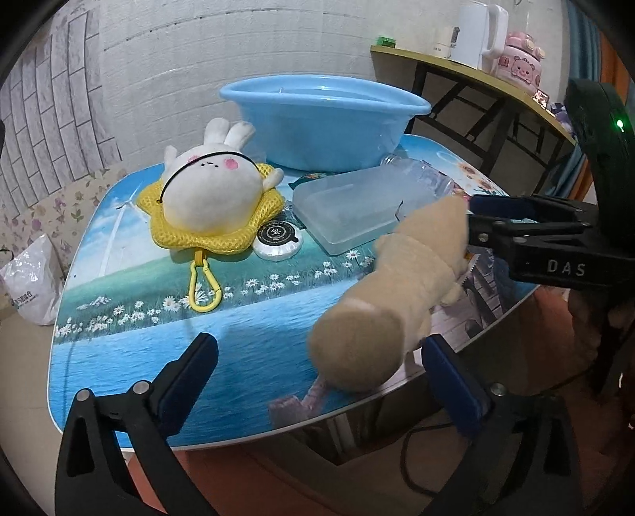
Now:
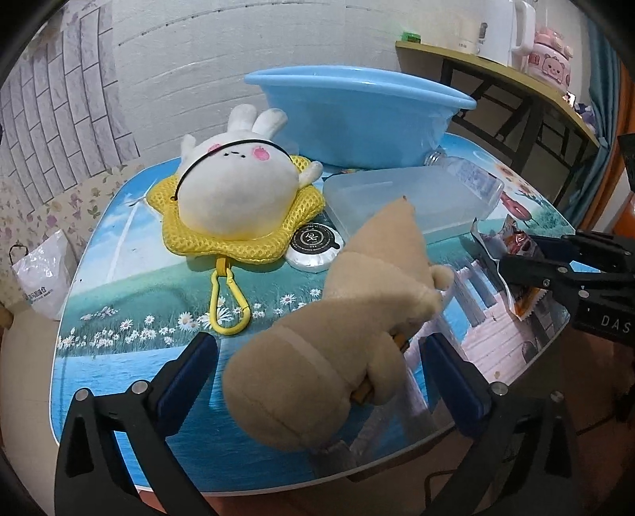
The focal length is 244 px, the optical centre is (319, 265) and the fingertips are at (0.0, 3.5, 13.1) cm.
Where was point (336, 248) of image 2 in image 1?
[295, 241]
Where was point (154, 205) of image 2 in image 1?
[142, 207]
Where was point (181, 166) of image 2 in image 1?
[165, 174]
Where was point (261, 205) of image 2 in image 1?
[231, 207]
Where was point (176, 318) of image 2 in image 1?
[162, 301]
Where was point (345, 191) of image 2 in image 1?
[315, 195]
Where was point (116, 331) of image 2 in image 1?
[109, 316]
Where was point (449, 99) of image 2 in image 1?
[401, 108]
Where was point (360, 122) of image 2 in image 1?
[320, 132]
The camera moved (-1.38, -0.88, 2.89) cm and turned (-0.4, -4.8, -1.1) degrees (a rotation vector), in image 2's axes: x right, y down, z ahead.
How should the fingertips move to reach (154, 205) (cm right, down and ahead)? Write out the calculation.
In image 1: (142, 207)
Lens distortion: too large to triangulate
Estimated depth: about 13.2 cm
Right of the camera: about -11.0 cm
Down from the camera: about -4.0 cm
Offset = (right, down, depth) - fingertips = (-11.0, -4.0, 13.2) - (0.0, 3.5, 13.1) = (-11.0, -7.5, 0.1) cm
Is that point where the fingertips would close? no
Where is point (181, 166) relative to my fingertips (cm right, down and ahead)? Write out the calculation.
In image 1: (165, 174)
Lens distortion: too large to triangulate
Estimated depth: about 13.3 cm
Right of the camera: about -9.1 cm
Down from the camera: about -6.5 cm
Offset = (right, down, depth) - fingertips = (-9.1, -6.5, 13.3) - (0.0, 3.5, 13.1) = (-9.1, -10.0, 0.2) cm
Is that point where the fingertips would close? no
